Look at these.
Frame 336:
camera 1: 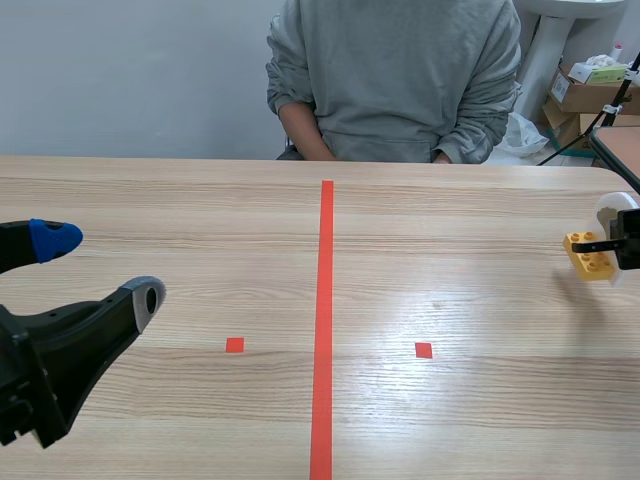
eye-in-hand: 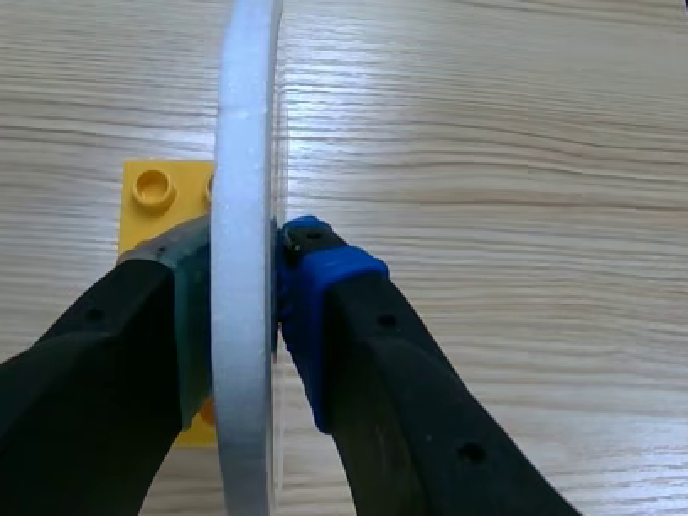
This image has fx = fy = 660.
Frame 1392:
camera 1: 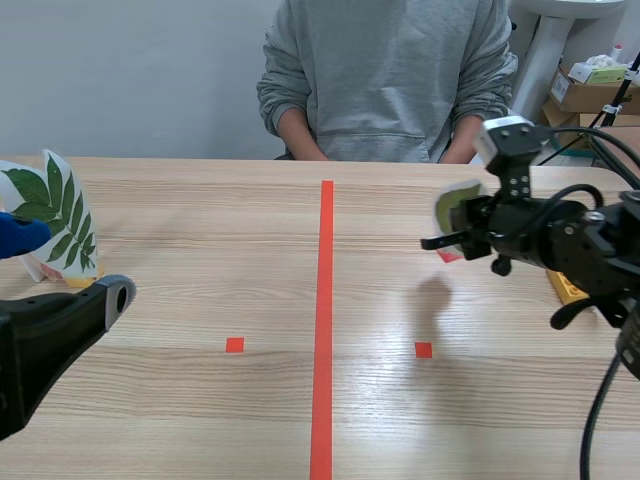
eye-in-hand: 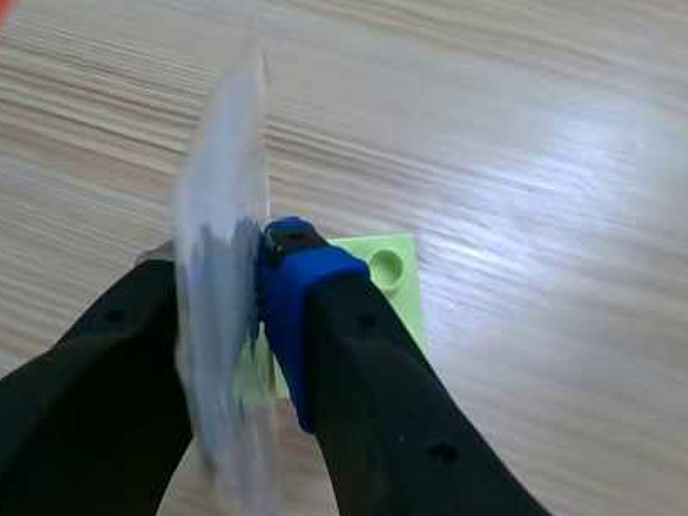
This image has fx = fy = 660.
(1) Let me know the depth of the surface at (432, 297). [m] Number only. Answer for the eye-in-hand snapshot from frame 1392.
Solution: 0.226
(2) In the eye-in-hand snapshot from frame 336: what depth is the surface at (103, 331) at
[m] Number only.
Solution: 0.084
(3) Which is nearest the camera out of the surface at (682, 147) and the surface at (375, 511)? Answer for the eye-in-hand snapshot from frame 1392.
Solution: surface at (375, 511)
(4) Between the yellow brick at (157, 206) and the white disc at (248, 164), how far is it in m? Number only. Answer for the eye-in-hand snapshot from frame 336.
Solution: 0.061
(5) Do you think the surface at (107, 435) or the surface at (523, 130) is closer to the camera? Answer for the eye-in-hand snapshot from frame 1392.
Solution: surface at (107, 435)
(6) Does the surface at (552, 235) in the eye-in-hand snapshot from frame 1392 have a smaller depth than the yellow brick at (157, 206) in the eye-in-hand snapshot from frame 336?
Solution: no
